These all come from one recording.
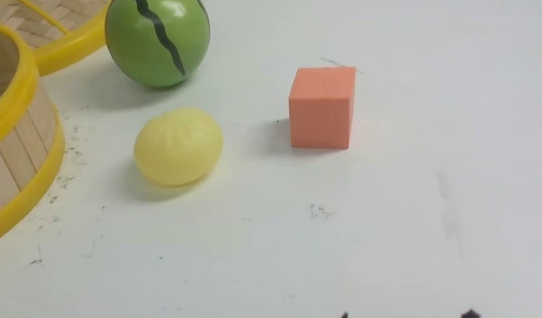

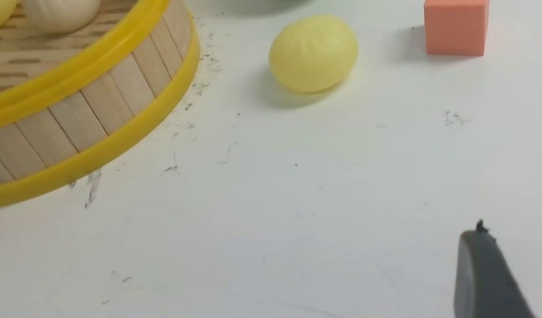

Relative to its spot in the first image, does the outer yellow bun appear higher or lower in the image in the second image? higher
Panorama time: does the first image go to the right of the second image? yes
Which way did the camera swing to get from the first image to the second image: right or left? left
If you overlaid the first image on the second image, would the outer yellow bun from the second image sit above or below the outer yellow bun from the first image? above
